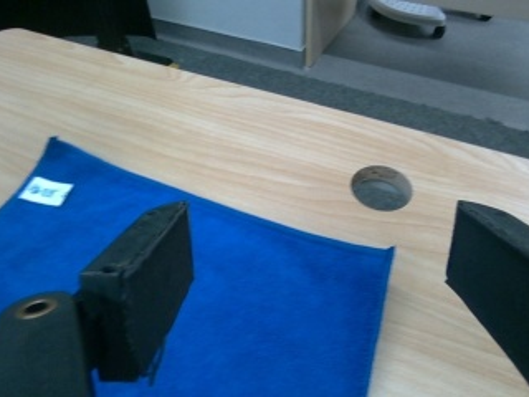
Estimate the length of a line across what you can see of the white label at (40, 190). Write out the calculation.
Physical span ≈ 3.5 cm
Endpoints: (25, 187), (66, 196)
Span in pixels = √((66 − 25)² + (196 − 187)²) = 42 px
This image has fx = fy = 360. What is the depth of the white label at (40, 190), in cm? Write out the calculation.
Depth = focal length × physical span ÷ span in pixels = 360 × 3.5 ÷ 42 = 30.0 cm
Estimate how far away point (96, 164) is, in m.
0.297
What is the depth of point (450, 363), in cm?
20.4
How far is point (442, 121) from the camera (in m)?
1.260
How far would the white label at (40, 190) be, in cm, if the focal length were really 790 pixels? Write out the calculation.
Depth = focal length × physical span ÷ span in pixels = 790 × 3.5 ÷ 42 = 65.8 cm
